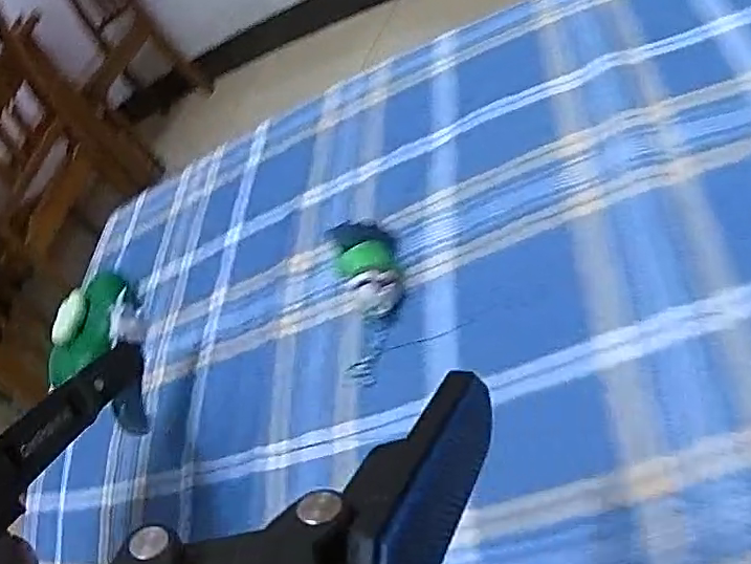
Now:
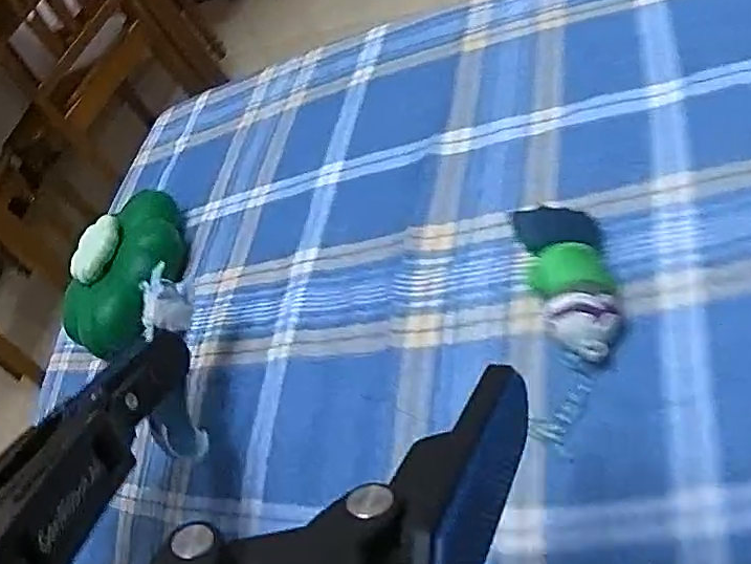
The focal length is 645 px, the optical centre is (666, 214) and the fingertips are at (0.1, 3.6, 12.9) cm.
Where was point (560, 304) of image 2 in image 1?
[355, 282]
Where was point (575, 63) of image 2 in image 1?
[391, 125]
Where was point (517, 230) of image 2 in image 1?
[336, 242]
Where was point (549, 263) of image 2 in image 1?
[350, 258]
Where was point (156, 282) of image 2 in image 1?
[118, 307]
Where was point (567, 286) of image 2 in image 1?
[359, 270]
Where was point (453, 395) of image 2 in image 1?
[309, 363]
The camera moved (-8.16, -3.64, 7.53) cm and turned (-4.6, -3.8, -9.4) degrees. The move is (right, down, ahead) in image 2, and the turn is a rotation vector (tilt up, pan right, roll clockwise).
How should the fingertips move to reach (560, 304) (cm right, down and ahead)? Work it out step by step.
In image 1: (355, 282)
Lens distortion: too large to triangulate
Depth by eye ≈ 17.2 cm
Right of the camera = (x − centre x) × depth ÷ focal length = (560 − 666) × 17.2 ÷ 645 = -2.8 cm
Down from the camera = (y − centre y) × depth ÷ focal length = (304 − 214) × 17.2 ÷ 645 = 2.4 cm
Offset = (right, down, depth) − fingertips = (-2.8, 2.4, 17.2) − (0.1, 3.6, 12.9) = (-2.9, -1.2, 4.3) cm
Is that point where the fingertips would close? no
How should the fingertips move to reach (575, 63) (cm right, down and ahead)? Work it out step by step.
In image 1: (391, 125)
Lens distortion: too large to triangulate
Depth by eye ≈ 26.4 cm
Right of the camera ≈ -3.8 cm
Down from the camera ≈ -6.4 cm
Offset = (right, down, depth) − fingertips = (-3.8, -6.4, 26.4) − (0.1, 3.6, 12.9) = (-3.9, -10.0, 13.5) cm
Is that point where the fingertips would close? no
